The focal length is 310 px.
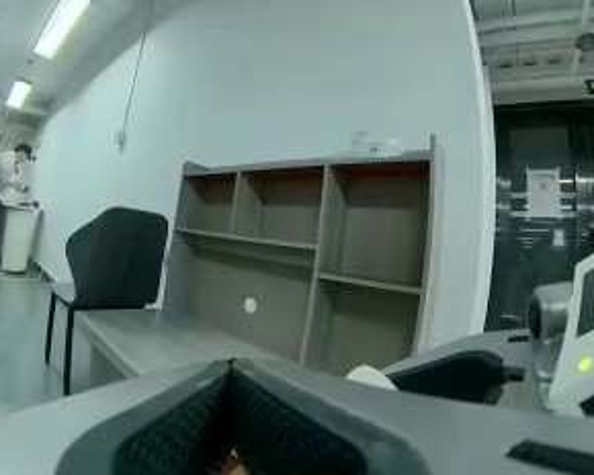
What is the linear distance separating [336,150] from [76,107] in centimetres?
304.8

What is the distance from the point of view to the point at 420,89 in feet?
2.551

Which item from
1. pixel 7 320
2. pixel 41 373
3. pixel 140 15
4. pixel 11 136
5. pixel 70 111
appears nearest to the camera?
pixel 41 373

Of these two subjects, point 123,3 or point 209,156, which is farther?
point 123,3

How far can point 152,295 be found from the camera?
122.3 cm

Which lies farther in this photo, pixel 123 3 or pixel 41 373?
pixel 123 3

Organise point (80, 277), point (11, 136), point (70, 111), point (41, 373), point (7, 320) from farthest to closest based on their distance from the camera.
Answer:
1. point (11, 136)
2. point (70, 111)
3. point (7, 320)
4. point (41, 373)
5. point (80, 277)

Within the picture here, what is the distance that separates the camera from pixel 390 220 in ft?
2.654

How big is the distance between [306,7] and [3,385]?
1.942 meters

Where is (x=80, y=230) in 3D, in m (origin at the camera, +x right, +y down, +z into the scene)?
(-0.778, -0.014, 0.947)

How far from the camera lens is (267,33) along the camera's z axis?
109.2 cm

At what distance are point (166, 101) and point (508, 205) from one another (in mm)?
3113

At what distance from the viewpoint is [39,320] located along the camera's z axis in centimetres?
160.0

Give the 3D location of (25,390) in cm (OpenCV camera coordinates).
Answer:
(-105.1, 66.4, 89.2)

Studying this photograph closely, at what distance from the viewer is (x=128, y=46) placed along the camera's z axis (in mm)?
1901

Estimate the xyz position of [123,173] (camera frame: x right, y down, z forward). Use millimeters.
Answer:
(-1060, -396, 1681)

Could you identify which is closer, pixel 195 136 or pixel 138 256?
pixel 138 256

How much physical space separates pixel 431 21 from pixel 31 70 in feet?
14.461

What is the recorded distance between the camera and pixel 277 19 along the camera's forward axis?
1068mm

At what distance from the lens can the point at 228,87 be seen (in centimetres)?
119.8

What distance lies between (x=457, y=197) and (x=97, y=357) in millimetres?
1136

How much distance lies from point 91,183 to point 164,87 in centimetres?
107.4

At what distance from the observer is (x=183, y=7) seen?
1499mm
